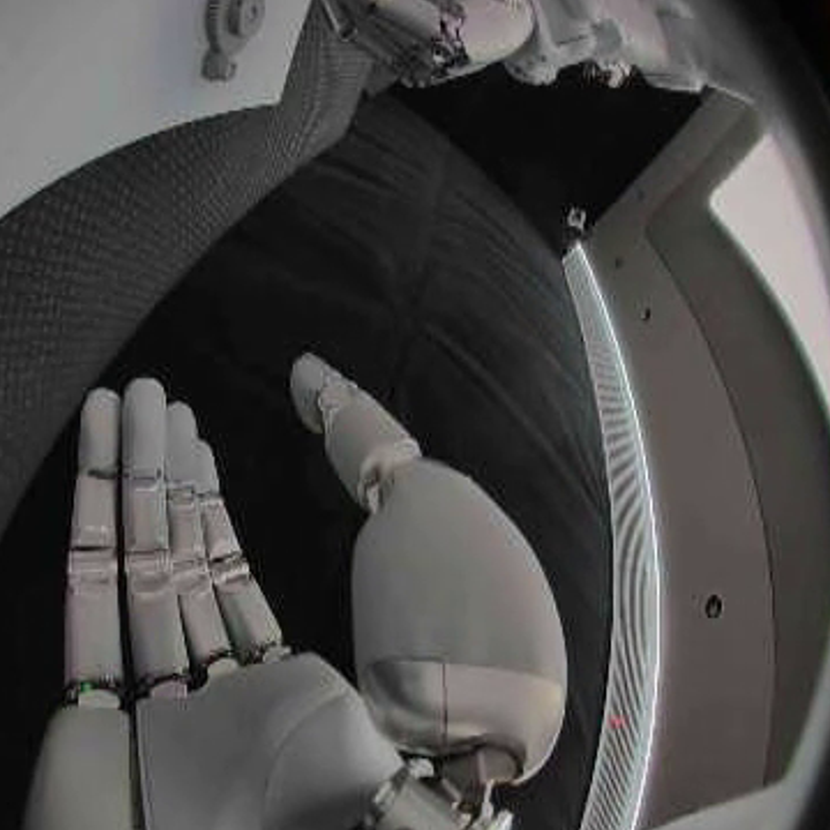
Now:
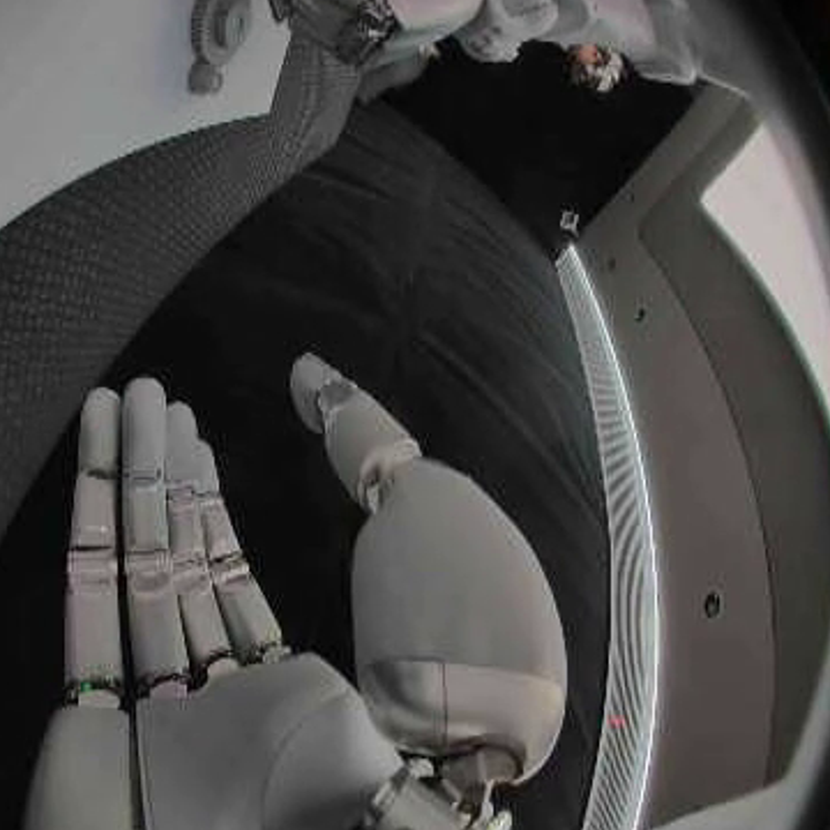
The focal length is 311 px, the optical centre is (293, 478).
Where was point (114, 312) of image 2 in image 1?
[122, 298]
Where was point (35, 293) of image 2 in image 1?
[44, 277]
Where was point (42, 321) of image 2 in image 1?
[51, 306]
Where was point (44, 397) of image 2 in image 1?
[52, 383]
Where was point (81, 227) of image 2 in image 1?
[92, 210]
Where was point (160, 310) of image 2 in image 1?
[168, 298]
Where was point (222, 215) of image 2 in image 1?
[231, 204]
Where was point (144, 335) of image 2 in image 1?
[152, 323]
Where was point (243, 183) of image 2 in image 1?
[252, 172]
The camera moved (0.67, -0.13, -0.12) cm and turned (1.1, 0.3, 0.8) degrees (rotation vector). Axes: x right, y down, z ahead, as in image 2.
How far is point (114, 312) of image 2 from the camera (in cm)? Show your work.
Match in image 1: (122, 298)
Lens distortion: too large to triangulate
Estimated depth ~ 22.9 cm
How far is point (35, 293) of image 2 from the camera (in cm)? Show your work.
Match in image 1: (44, 277)
Lens distortion: too large to triangulate
Estimated depth ~ 13.9 cm
